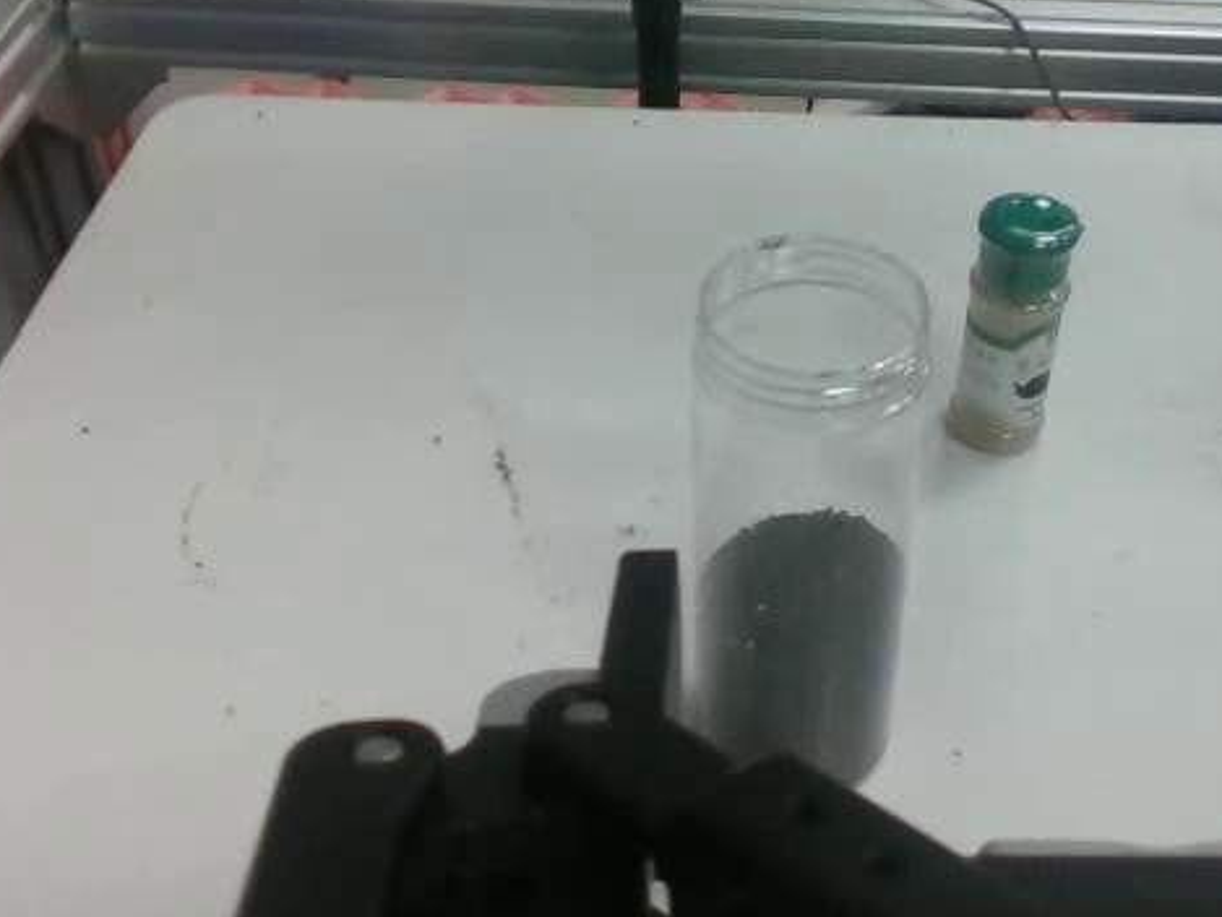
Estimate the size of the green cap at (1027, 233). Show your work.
Actual size ≈ 4.0 cm
Opposite edges: (1003, 296), (1042, 196)
Size in pixels = √((1042 - 1003)² + (296 - 196)²) = 107 px
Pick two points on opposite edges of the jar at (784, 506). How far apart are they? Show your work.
Actual size ≈ 6.3 cm
Opposite edges: (690, 500), (911, 514)
Size in pixels = √((911 - 690)² + (514 - 500)²) = 221 px
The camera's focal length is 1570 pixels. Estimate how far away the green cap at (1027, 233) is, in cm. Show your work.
Depth = focal length × actual size / size in pixels = 1570 × 4.0 / 107 = 58.7 cm
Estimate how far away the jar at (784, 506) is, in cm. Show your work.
Depth = focal length × actual size / size in pixels = 1570 × 6.3 / 221 = 44.8 cm
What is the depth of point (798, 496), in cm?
41.4
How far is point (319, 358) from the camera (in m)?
0.66
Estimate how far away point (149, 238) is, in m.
0.72
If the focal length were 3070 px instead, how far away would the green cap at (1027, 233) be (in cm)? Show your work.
Depth = focal length × actual size / size in pixels = 3070 × 4.0 / 107 = 114.8 cm
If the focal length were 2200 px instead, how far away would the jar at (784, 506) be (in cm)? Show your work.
Depth = focal length × actual size / size in pixels = 2200 × 6.3 / 221 = 62.7 cm
